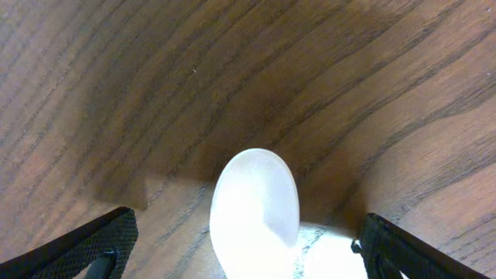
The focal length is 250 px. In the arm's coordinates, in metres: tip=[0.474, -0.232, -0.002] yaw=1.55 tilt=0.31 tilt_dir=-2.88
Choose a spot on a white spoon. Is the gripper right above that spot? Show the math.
White spoon: pixel (256, 205)
Going straight down, the gripper lands at: (245, 229)
Gap right in the picture ~ 0.005 m
Gap up in the picture ~ 0.010 m
Picture right, in the arm's axes = (cos(yaw), sin(yaw)) = (cos(1.55), sin(1.55)) = (0.021, 1.000)
Picture up, in the arm's axes = (-sin(yaw), cos(yaw)) = (-1.000, 0.021)
Move = gap right * picture right + gap up * picture up = 0.005 * (0.021, 1.000) + 0.010 * (-1.000, 0.021) = (-0.010, 0.005) m
Target = tip + move = (0.474, -0.232) + (-0.010, 0.005) = (0.464, -0.227) m
Distance to move = sqrt((-0.010)**2 + 0.005**2) = 0.011 m
Lined up (within 0.02 m)? 0.011 < 0.02, so yes
